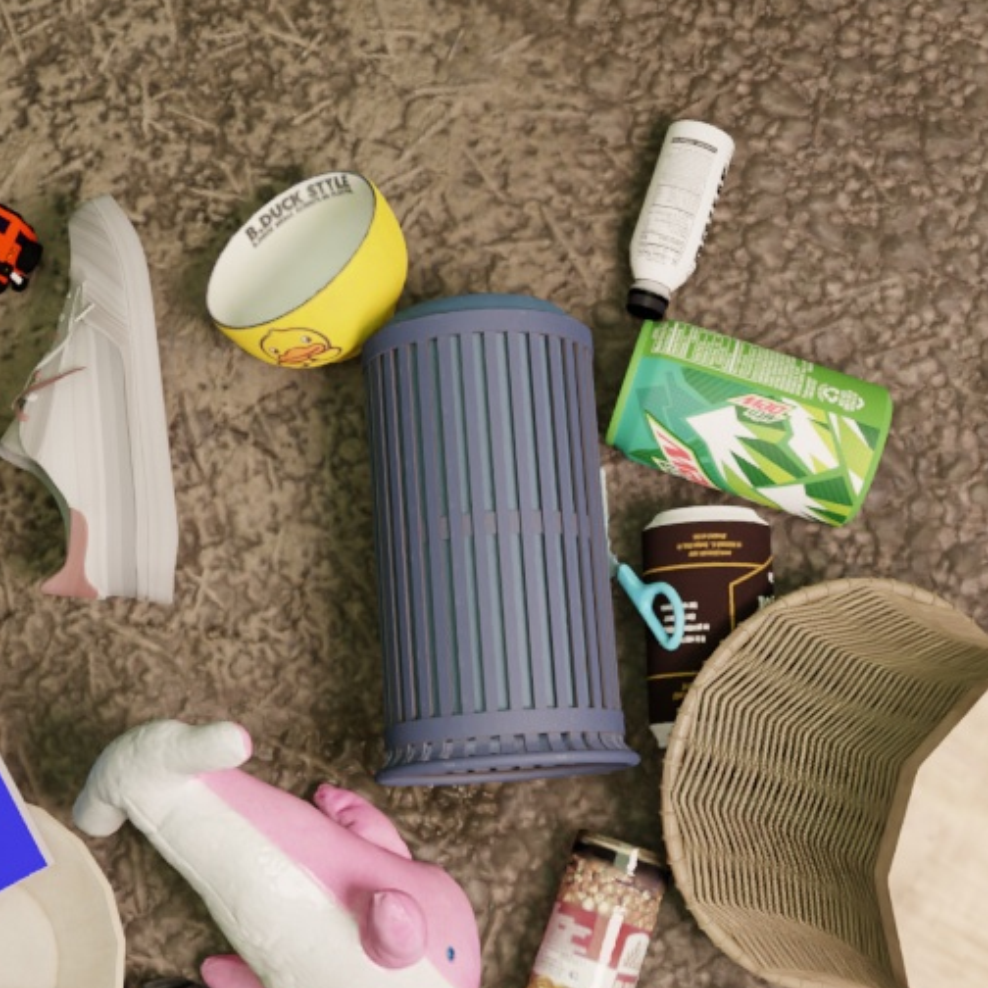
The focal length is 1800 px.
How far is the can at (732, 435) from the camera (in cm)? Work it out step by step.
Edges: (623, 379), (879, 464)
Physical size ~ 15.1 cm
Apparent size = sqrt((879 - 623)**2 + (464 - 379)**2) = 270 px
Depth = focal length * physical size / apparent size = 1800 * 15.1 / 270 = 100.7 cm
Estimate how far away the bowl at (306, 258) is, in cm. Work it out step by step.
Edges: (211, 269), (408, 269)
Physical size ~ 11.1 cm
Apparent size = 408 - 211 = 197 px
Depth = focal length * physical size / apparent size = 1800 * 11.1 / 197 = 101.4 cm
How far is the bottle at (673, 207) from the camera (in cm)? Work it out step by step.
Edges: (707, 123), (642, 319)
Physical size ~ 12.0 cm
Apparent size = sqrt((707 - 642)**2 + (319 - 123)**2) = 206 px
Depth = focal length * physical size / apparent size = 1800 * 12.0 / 206 = 104.9 cm
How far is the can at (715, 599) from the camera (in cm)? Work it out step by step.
Edges: (654, 515), (665, 743)
Physical size ~ 12.6 cm
Apparent size = sqrt((665 - 654)**2 + (743 - 515)**2) = 228 px
Depth = focal length * physical size / apparent size = 1800 * 12.6 / 228 = 99.5 cm
